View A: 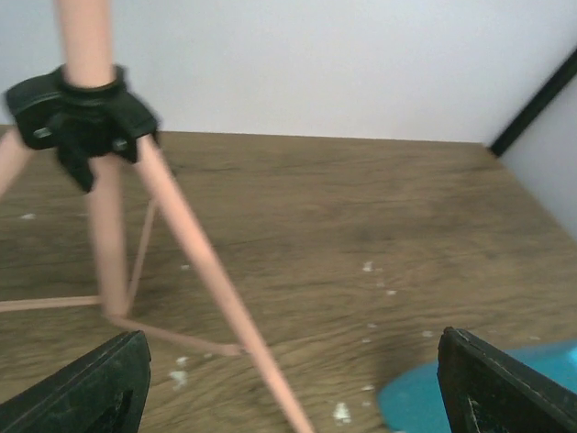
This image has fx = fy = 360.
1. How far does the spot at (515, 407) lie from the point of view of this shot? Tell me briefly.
6.2 cm or so.
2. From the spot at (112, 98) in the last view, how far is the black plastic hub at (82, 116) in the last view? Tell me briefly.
It's about 1.5 cm.
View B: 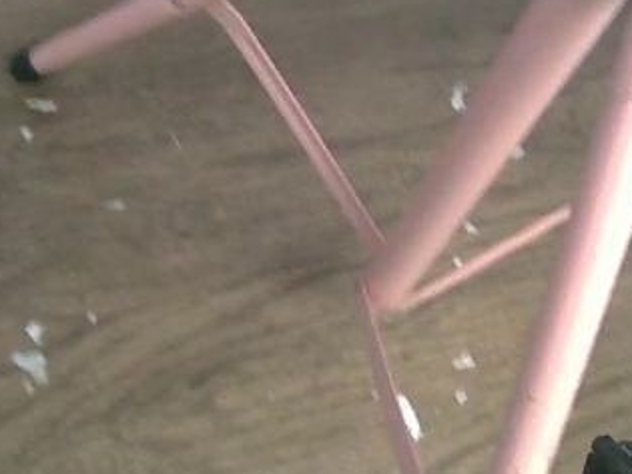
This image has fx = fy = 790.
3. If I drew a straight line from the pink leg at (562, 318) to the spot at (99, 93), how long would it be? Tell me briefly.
Straight line: 30.1 cm.
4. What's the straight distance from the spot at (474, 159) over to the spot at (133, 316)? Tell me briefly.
That's roughly 17.9 cm.
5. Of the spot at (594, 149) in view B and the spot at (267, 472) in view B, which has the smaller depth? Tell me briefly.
It looks like the spot at (594, 149) in view B is nearer.
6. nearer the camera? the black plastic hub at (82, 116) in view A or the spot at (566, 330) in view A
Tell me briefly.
The black plastic hub at (82, 116) in view A is nearer.
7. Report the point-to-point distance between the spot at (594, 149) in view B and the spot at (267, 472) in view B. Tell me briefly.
approx 21.7 cm
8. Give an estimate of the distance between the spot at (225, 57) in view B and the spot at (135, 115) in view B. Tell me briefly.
6.7 cm or so.
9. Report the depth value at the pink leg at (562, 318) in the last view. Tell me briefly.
I'd estimate 17.6 cm.
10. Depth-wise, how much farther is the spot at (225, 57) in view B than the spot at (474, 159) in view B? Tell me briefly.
Something like 19.3 cm.
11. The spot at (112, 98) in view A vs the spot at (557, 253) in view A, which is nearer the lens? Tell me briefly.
The spot at (112, 98) in view A, by the look of it.
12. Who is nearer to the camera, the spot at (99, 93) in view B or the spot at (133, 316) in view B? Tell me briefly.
The spot at (133, 316) in view B is nearer the lens.
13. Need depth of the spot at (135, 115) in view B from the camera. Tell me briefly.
About 40.6 cm from the camera.
